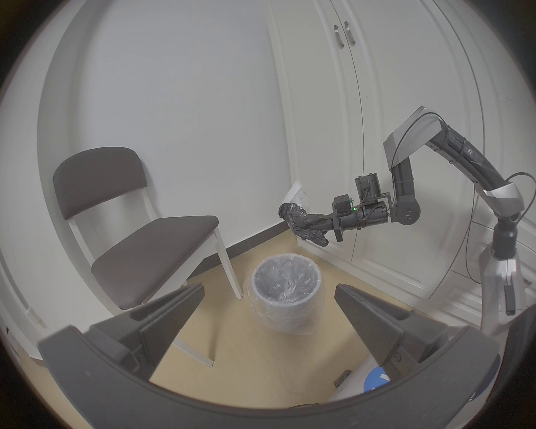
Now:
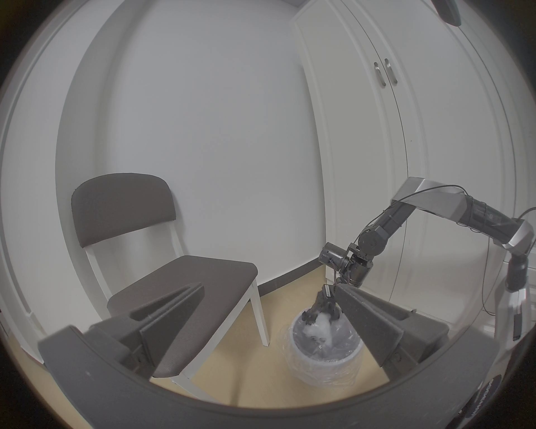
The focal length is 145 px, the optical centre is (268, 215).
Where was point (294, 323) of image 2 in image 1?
[257, 270]
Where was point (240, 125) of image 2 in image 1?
[204, 91]
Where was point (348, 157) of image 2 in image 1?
[308, 116]
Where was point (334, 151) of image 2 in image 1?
[296, 111]
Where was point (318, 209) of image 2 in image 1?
[288, 171]
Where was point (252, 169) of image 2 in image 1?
[218, 133]
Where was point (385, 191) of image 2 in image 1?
[342, 147]
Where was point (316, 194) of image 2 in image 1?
[285, 157]
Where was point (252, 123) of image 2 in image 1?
[217, 89]
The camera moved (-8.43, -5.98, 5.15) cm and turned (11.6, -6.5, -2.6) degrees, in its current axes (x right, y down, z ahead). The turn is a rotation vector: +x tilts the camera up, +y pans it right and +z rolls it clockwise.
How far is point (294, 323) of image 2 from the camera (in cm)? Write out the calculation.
Match in image 1: (257, 270)
Lens distortion: too large to triangulate
Estimated depth ≈ 40.0 cm
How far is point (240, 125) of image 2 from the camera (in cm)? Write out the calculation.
Match in image 1: (204, 91)
Lens distortion: too large to triangulate
Estimated depth ≈ 67.1 cm
